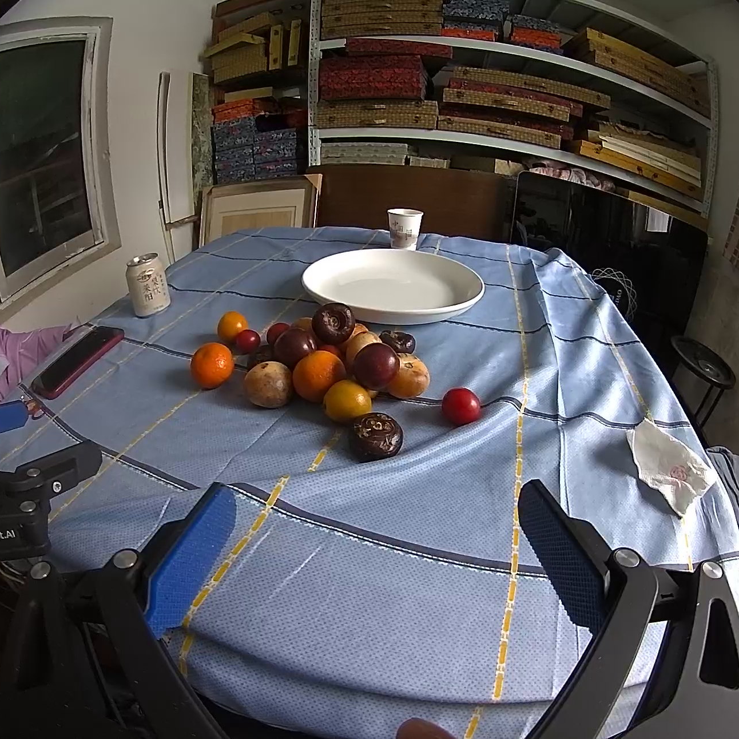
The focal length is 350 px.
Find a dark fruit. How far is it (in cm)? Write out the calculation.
Location: (374, 435)
Endpoints: (349, 439), (402, 432)
Apparent span = sqrt((402 - 349)^2 + (439 - 432)^2) = 53 px
True span: about 4.0 cm
Depth = focal length * true span / apparent span = 350 * 4.0 / 53 = 26.4 cm
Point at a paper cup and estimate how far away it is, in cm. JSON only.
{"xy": [403, 221], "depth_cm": 65.4}
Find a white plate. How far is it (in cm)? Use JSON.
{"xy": [387, 285], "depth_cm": 52.6}
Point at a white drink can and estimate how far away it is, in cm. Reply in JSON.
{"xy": [146, 278], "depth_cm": 42.5}
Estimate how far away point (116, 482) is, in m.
0.205
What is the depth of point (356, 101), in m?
1.151
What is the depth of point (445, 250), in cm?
71.3
